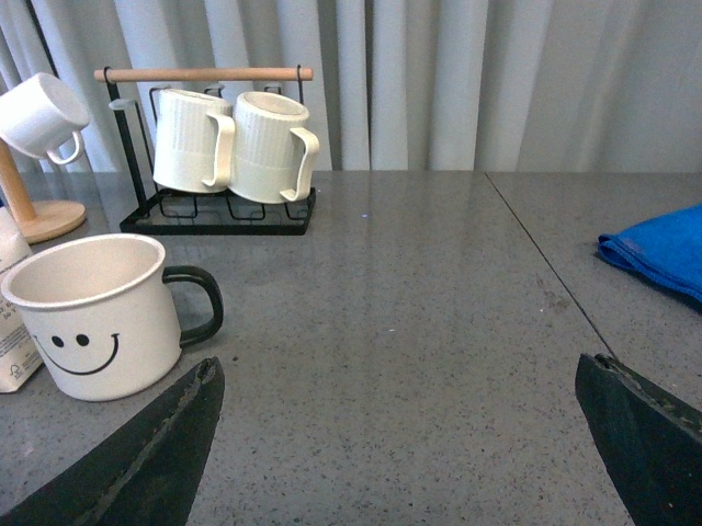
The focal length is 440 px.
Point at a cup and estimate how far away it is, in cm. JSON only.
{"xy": [93, 311], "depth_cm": 25.0}
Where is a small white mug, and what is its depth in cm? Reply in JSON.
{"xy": [43, 114], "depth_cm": 45.9}
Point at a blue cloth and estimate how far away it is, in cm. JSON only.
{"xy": [658, 256], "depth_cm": 41.6}
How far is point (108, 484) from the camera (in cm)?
6.3
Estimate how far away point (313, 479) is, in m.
0.244
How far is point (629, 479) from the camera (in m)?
0.083
